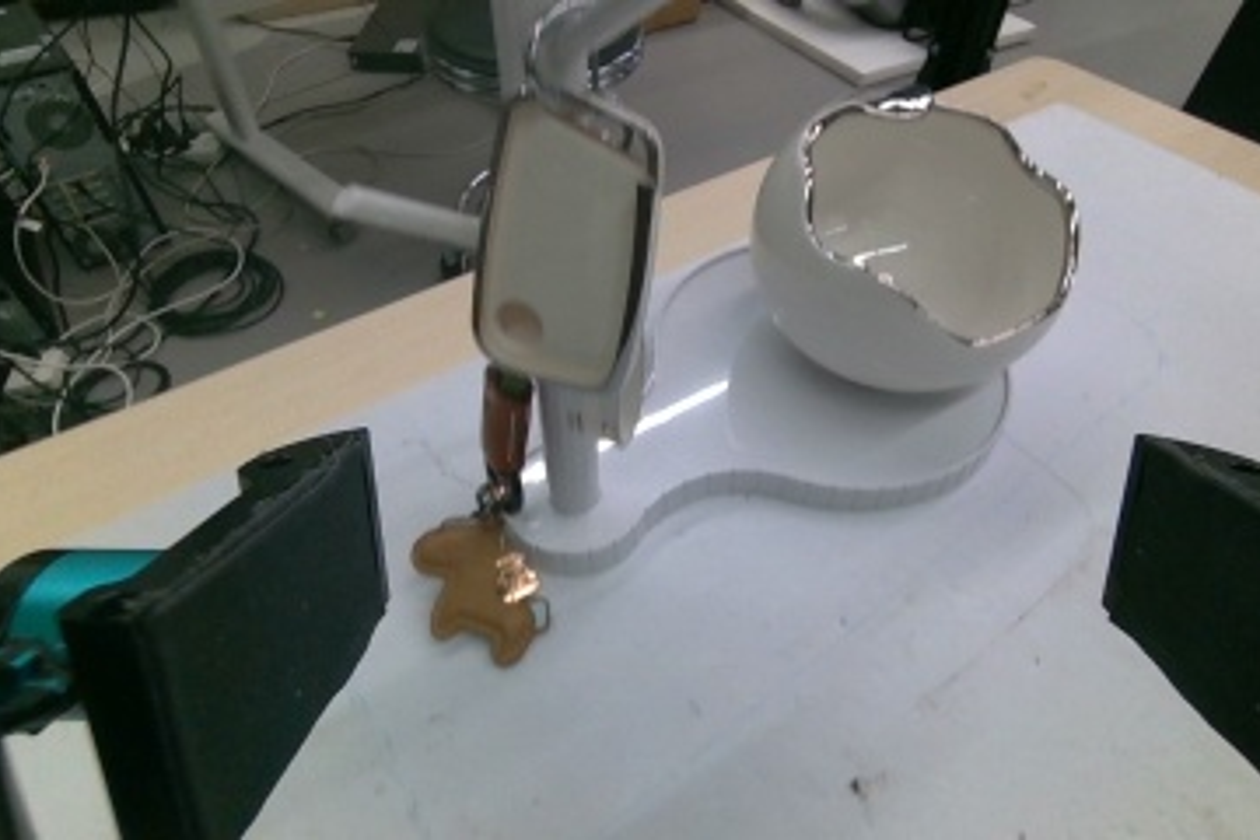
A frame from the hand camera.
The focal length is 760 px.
**What's the actual width across the bowl at pixel (x=918, y=229)? Answer in a sentence.**
The width across the bowl at pixel (x=918, y=229) works out to 12.3cm.

**Report the depth value at the bowl at pixel (x=918, y=229). Answer in a sentence.**
Measured from the camera, the bowl at pixel (x=918, y=229) is 36.3cm away.

